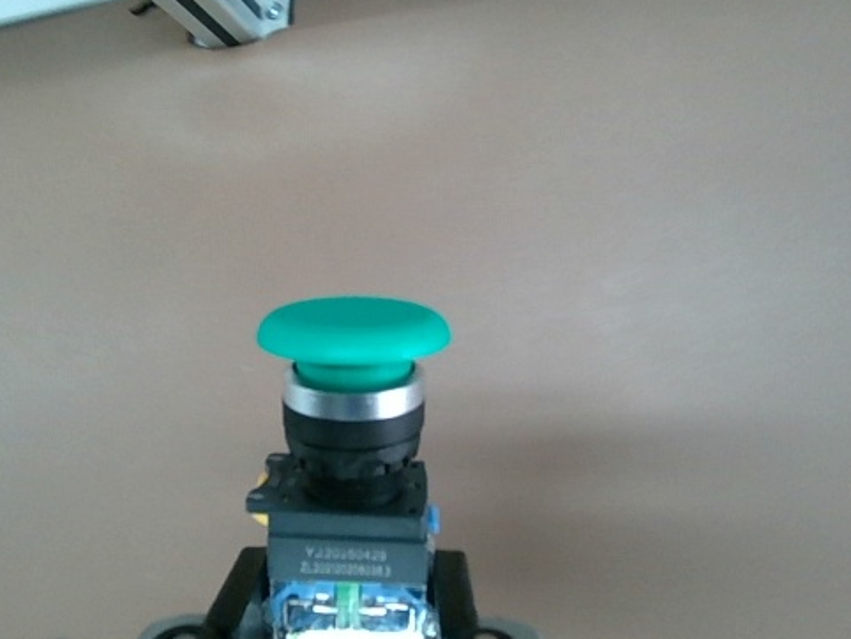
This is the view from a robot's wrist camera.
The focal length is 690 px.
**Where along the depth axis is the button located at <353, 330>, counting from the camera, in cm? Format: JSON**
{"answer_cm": 13.2}

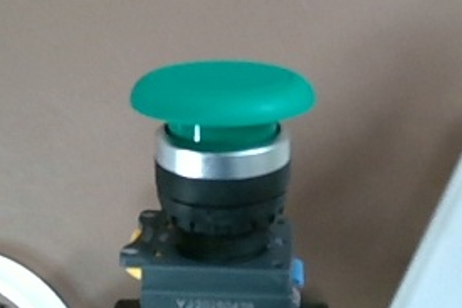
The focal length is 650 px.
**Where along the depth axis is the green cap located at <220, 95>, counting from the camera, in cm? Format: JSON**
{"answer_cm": 13.2}

